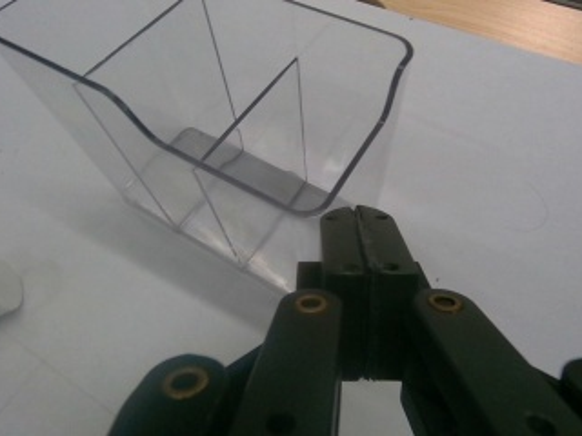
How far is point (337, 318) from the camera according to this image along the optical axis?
67mm

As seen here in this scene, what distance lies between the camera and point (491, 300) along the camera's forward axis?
6.86 inches

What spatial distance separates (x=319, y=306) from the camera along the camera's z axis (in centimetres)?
7.1

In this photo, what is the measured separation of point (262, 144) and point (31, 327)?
0.473 ft

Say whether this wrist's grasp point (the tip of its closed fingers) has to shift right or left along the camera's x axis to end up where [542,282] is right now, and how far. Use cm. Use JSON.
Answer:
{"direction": "right", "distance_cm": 10.1}

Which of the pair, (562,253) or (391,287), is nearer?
(391,287)

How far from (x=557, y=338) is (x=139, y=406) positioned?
178mm

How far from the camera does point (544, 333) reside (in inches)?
6.51

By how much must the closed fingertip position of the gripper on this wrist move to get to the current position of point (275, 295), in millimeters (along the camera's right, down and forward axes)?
(-23, 30, 74)

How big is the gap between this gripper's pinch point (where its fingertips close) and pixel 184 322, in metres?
0.10

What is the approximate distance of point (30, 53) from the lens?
0.13 meters

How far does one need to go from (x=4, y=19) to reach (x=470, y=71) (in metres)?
0.24

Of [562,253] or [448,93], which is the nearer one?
[562,253]

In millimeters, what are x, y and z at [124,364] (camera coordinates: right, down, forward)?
(-71, 63, 175)

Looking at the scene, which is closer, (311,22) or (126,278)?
(311,22)

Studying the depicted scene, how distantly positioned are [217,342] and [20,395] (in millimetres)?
83

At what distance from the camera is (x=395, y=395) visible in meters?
0.16

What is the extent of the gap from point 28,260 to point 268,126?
14.3cm

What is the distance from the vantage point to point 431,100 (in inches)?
9.36

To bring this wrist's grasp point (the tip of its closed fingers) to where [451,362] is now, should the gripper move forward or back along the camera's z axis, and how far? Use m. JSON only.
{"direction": "back", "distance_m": 0.056}

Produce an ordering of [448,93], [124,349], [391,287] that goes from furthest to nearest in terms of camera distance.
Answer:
[448,93] > [124,349] > [391,287]

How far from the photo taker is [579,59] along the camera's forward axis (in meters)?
0.27

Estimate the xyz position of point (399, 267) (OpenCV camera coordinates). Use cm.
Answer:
(2.2, 1.0, 7.8)

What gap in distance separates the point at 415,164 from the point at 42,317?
20.0 cm

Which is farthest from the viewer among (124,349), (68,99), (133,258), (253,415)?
(133,258)

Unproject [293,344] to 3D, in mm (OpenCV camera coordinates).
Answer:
(1, 20, 61)

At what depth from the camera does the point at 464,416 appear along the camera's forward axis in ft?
0.17
